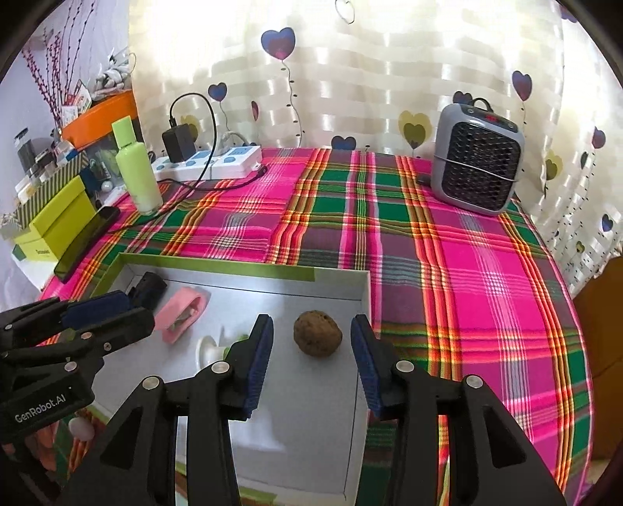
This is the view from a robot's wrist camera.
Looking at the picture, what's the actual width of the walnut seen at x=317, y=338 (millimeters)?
32 mm
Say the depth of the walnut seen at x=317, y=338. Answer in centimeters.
13.9 cm
